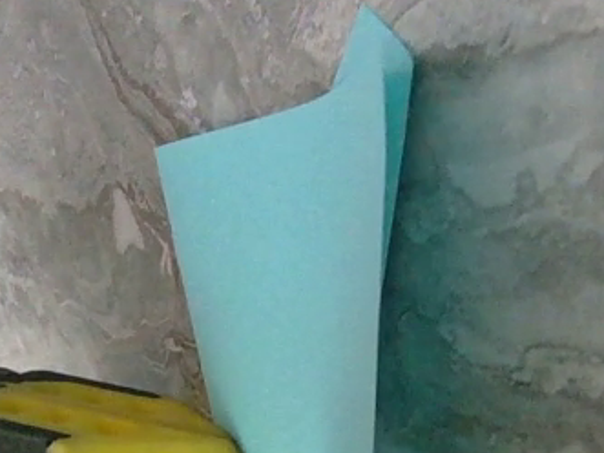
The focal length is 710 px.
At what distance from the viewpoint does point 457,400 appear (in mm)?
94

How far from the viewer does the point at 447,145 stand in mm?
89

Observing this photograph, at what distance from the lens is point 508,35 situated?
0.079 meters

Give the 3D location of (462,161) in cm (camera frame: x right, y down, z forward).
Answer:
(1.9, -0.8, 8.7)

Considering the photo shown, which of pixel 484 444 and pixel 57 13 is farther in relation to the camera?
pixel 57 13

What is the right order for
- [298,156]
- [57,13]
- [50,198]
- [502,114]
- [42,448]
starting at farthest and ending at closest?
[50,198] > [57,13] > [42,448] > [298,156] > [502,114]

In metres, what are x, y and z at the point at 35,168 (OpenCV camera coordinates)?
(-0.100, -0.021, 0.265)

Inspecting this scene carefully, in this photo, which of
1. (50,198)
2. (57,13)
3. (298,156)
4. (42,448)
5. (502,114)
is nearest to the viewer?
(502,114)

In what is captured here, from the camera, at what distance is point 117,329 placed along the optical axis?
214 millimetres

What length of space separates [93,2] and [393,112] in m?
0.119

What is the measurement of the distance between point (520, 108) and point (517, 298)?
22mm

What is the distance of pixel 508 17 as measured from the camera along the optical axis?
0.259 feet

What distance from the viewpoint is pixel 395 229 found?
0.326 ft

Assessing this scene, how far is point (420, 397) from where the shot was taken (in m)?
0.100

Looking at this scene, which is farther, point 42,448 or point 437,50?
point 42,448

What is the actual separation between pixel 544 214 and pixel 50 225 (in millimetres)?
218

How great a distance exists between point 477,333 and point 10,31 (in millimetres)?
232

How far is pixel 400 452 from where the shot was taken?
0.349 ft

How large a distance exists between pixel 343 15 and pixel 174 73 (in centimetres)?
5.9

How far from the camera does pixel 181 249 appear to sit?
15.5cm

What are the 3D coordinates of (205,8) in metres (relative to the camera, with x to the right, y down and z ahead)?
(-0.018, -0.040, 0.135)

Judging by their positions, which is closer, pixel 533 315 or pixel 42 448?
pixel 533 315
